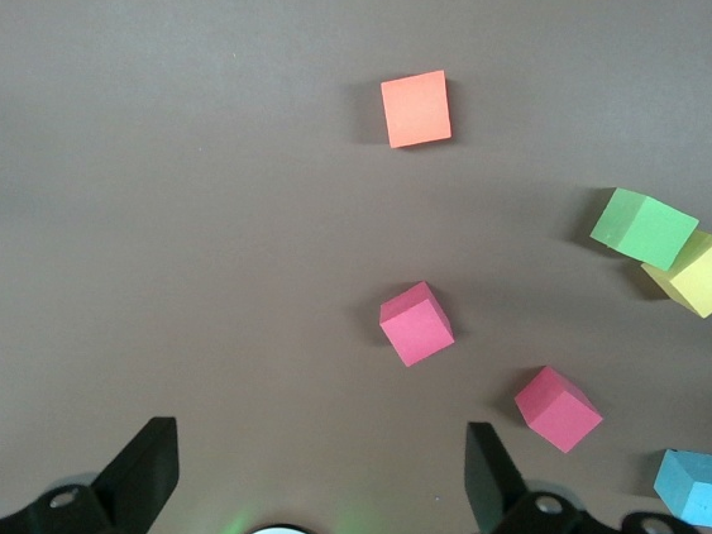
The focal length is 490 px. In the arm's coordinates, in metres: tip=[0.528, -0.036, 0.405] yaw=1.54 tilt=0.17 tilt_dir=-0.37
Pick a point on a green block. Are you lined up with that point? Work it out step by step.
Green block: pixel (643, 228)
Where the gripper would land: (364, 227)
Gap right in the picture ≈ 0.280 m
Gap up in the picture ≈ 0.009 m
Picture right, in the arm's axes = (cos(yaw), sin(yaw)) = (cos(1.54), sin(1.54)) = (0.031, 1.000)
Picture up, in the arm's axes = (-sin(yaw), cos(yaw)) = (-1.000, 0.031)
Move = gap right · picture right + gap up · picture up = 0.280 · (0.031, 1.000) + 0.009 · (-1.000, 0.031) = (0.000, 0.280) m
Goal = tip + move = (0.528, -0.036) + (0.000, 0.280) = (0.528, 0.244) m
Distance to move = √(0.000² + 0.280²) = 0.280 m
Lined up (within 0.02 m)? 0.280 ≥ 0.02, so no
